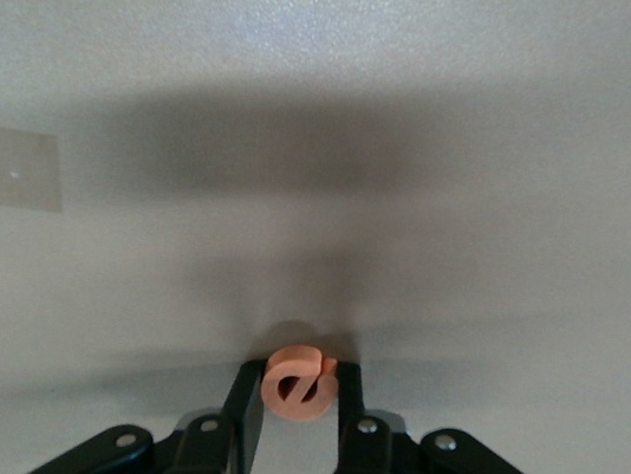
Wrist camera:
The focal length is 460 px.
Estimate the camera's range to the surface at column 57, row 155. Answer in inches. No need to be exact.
5 inches
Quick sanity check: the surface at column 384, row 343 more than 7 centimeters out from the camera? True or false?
true
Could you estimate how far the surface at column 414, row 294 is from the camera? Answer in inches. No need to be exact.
6 inches
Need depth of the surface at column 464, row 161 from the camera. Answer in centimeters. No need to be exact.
13 centimeters
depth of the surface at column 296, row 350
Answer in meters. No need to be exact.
0.15 meters
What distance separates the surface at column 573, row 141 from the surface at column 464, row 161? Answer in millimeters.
31 millimeters
